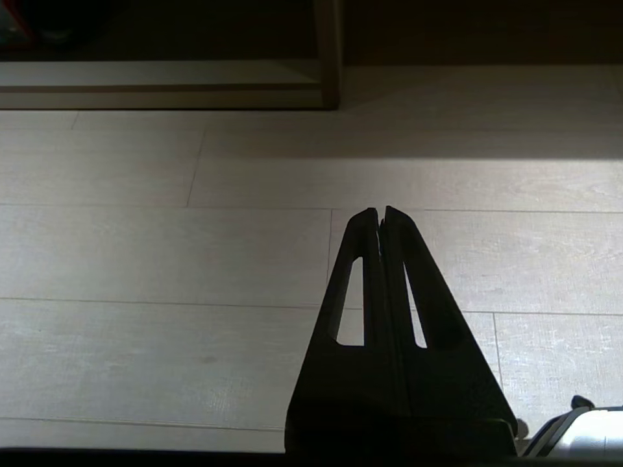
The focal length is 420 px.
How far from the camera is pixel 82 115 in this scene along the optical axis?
0.977 metres

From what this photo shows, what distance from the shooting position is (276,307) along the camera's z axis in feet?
2.395

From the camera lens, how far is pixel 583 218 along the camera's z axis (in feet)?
2.418

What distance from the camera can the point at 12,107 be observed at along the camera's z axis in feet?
3.250

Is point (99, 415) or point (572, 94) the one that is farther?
point (572, 94)

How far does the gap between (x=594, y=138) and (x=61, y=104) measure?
1134 mm

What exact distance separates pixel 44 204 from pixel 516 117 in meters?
0.980

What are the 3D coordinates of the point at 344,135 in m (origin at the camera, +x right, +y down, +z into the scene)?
(0.072, -0.205, 0.881)

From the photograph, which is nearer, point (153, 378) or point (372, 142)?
point (153, 378)

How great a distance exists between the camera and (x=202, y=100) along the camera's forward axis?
919 mm

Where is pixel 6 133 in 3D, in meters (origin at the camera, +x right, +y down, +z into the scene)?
(-0.669, -0.221, 0.975)

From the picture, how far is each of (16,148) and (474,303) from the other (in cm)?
99.5

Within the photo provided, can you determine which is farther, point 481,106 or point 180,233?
point 481,106

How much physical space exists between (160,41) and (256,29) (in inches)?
8.46

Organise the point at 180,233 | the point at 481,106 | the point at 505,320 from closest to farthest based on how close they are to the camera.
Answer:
the point at 505,320 → the point at 180,233 → the point at 481,106

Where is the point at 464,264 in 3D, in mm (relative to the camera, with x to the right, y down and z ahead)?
(272, 55, 724)

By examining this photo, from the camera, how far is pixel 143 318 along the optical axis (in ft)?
2.455

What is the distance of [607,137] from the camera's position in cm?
80.6

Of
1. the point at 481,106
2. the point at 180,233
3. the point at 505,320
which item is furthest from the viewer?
the point at 481,106

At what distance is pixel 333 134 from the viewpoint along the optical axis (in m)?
0.886

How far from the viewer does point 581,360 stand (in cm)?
63.1

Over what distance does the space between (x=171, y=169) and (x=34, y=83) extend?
35.6cm

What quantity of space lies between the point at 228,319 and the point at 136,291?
18.1cm
